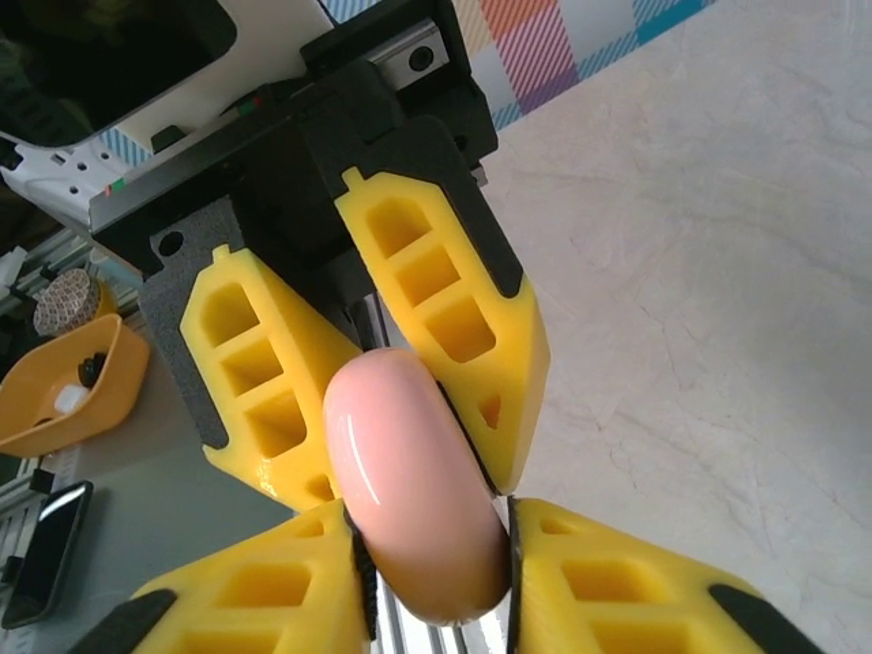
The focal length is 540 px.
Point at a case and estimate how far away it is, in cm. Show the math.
Pixel: (416, 477)
Edges: (350, 361), (478, 616)
Apparent span = √((478 − 350)² + (616 − 361)²) = 285 px
True span ≈ 4.3 cm
Depth = focal length × true span ÷ apparent span = 540 × 4.3 ÷ 285 = 8.1 cm
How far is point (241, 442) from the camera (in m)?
0.100
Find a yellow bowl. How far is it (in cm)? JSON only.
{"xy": [55, 388], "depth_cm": 78.8}
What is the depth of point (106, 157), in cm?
38.4
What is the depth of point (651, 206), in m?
0.505
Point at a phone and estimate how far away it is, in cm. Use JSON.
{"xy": [41, 545], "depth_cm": 60.7}
